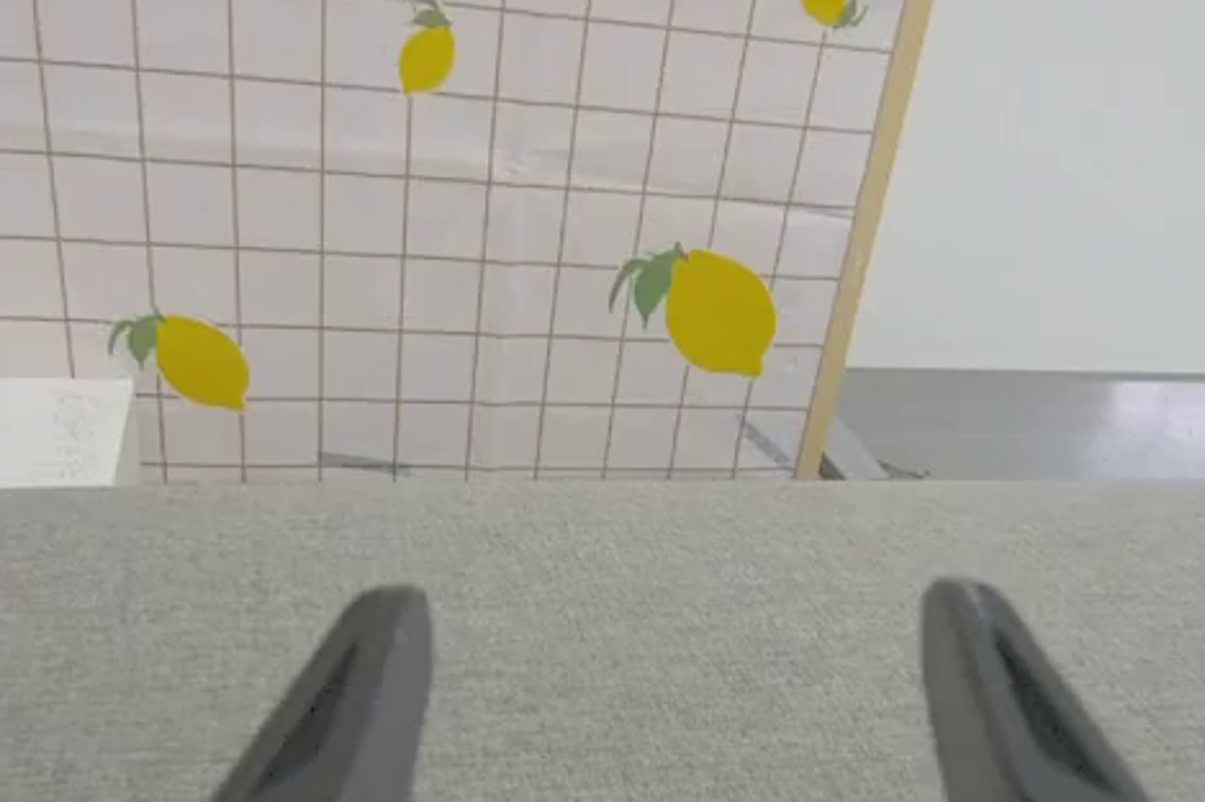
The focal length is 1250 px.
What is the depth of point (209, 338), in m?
0.786
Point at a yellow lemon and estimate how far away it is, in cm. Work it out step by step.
Position in the image: (201, 358)
Opposite edges: (132, 318), (246, 393)
Apparent size = sqrt((246 - 132)**2 + (393 - 318)**2) = 136 px
True size ~ 8.1 cm
Depth = focal length * true size / apparent size = 1250 * 8.1 / 136 = 74.4 cm
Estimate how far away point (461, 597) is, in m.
0.278
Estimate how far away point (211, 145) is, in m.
0.723
